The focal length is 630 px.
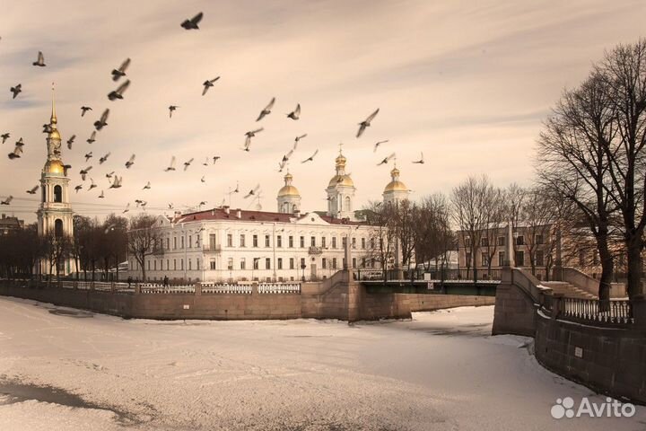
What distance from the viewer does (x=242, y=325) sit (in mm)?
48438

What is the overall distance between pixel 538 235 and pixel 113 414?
49.4 meters

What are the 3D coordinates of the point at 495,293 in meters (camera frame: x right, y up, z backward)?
(11.13, -5.00, -40.34)

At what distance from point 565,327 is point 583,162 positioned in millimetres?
10995

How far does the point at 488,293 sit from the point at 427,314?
15778mm

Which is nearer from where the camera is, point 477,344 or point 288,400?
point 288,400

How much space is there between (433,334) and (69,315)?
3444 centimetres

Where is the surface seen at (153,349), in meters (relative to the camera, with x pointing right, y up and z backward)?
(-9.80, -7.77, -36.25)

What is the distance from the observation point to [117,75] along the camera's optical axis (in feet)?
79.2

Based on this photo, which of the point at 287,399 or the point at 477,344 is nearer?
the point at 287,399

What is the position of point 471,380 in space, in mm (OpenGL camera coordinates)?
(6455, -7157, -27203)

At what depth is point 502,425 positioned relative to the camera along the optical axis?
66.1ft

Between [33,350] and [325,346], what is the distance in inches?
684

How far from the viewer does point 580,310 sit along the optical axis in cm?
2609

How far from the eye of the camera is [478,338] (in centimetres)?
4025

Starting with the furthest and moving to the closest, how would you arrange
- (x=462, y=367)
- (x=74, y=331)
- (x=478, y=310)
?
(x=478, y=310) > (x=74, y=331) > (x=462, y=367)

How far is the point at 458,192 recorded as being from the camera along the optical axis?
6669cm

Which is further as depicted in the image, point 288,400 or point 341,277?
point 341,277

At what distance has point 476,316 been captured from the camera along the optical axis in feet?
183

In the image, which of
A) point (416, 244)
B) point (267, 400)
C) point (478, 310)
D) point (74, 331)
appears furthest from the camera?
point (416, 244)

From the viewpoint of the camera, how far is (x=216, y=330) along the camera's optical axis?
45.2m

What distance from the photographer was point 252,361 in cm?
3219

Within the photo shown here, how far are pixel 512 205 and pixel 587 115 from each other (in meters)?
32.1
